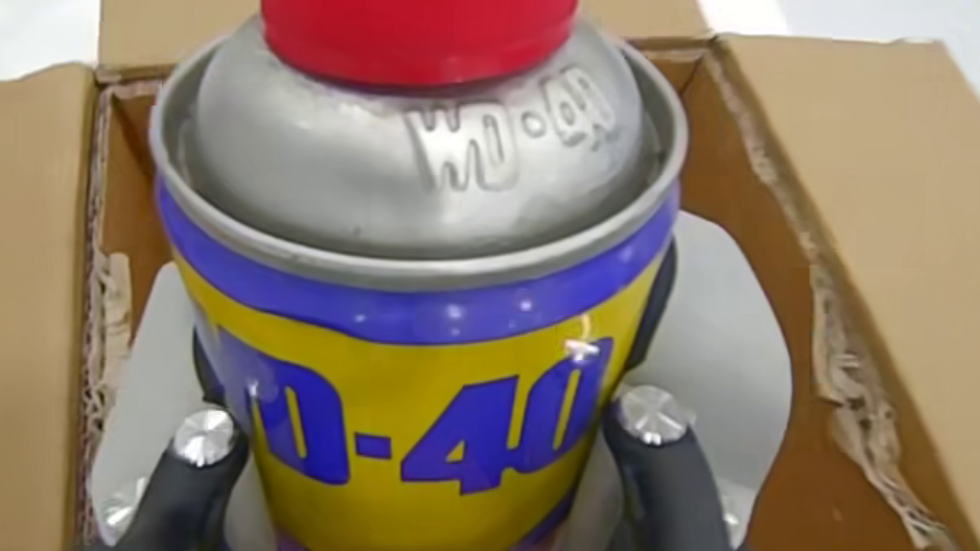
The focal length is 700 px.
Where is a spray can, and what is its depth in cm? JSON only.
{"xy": [421, 187], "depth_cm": 6.8}
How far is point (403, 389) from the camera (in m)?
0.076
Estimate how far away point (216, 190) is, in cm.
7.6
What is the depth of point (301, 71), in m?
0.073
